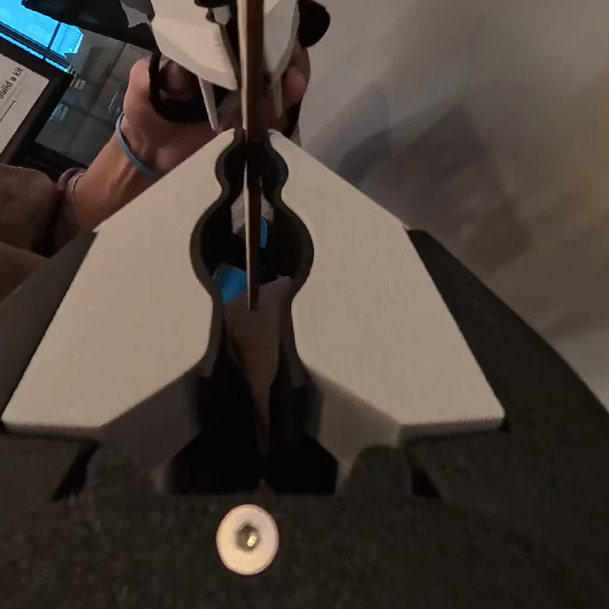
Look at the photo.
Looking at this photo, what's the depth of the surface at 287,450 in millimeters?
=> 255
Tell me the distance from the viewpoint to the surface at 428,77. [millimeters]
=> 275
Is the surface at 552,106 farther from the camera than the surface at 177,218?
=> yes
